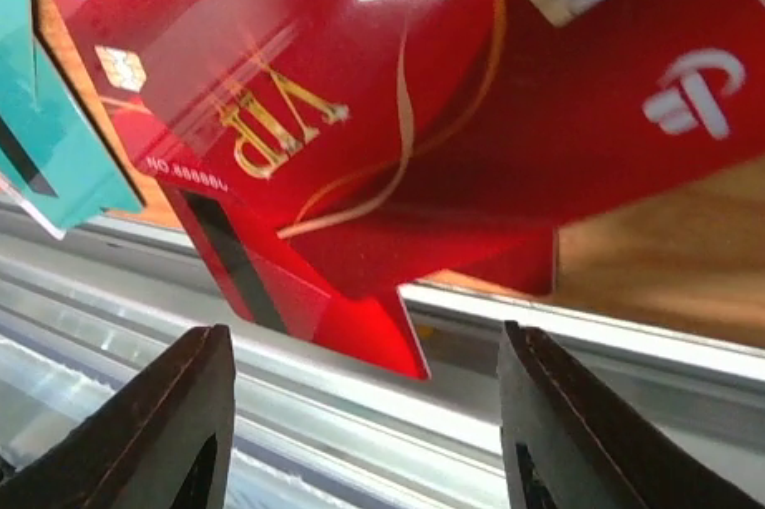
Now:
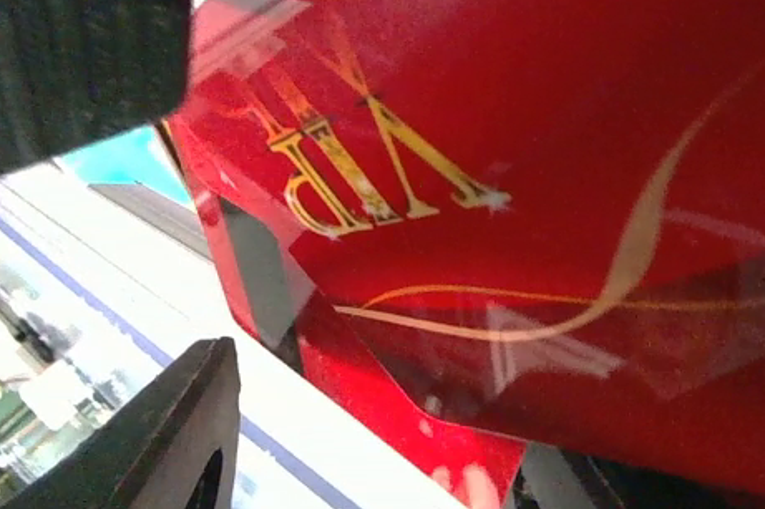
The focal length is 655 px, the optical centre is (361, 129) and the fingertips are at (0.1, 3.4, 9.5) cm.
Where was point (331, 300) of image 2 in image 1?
[275, 229]
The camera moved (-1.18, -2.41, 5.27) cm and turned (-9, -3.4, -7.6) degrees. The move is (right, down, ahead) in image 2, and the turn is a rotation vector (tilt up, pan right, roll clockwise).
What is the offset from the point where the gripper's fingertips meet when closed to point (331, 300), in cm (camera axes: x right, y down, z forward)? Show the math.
Same point in image 1: (275, 229)
Lens distortion: small
Without the rotation = (275, 229) rotated by (9, 3.4, 7.6) degrees = (309, 116)
Parallax in y = 116 - 300 = -184 px
Pixels from centre = 116 - 129 = -13 px
Depth = (focal length × move down - pixels from centre × move ahead) / parallax = (655 × (-2.41) - (-13) × 5.27) / (-184) = (-1578.55 - (-68.51)) / (-184) = -1510.04 / (-184) = 8.2 cm
Right of the camera = (x - centre x) × depth / focal length = (331 - 361) × 8.2 / 655 = -0.4 cm
Down from the camera = (y - centre y) × depth / focal length = (300 - 129) × 8.2 / 655 = 2.1 cm
Offset = (right, down, depth) - fingertips = (-0.4, 2.1, 8.2) - (0.1, 3.4, 9.5) = (-0.5, -1.3, -1.3) cm
Would closing now pinch that exact spot? maybe
